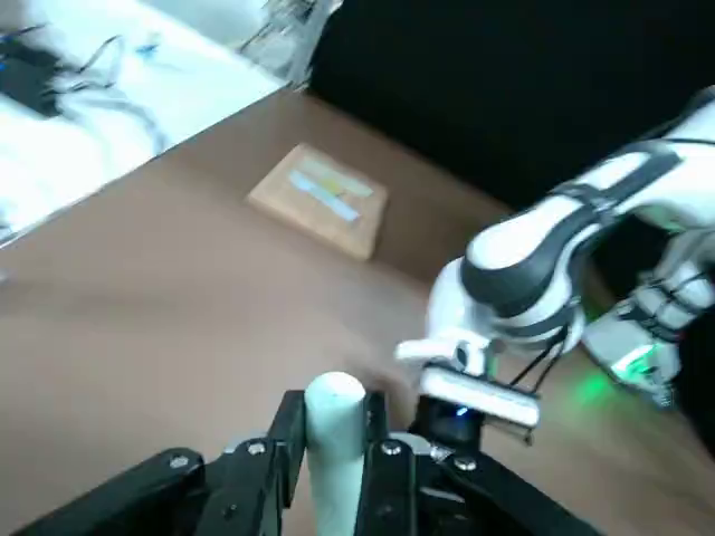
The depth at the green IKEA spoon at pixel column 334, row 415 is 13.7 centimetres.
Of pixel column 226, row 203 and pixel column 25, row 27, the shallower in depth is pixel column 226, row 203.
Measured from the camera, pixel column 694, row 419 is 88.2 centimetres away.
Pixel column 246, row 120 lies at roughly 100.1 centimetres from the camera.
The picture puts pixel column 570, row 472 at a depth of 60.1 centimetres.
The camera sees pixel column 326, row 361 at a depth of 55.2 centimetres.
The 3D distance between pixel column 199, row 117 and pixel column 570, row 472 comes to 92.5 centimetres.
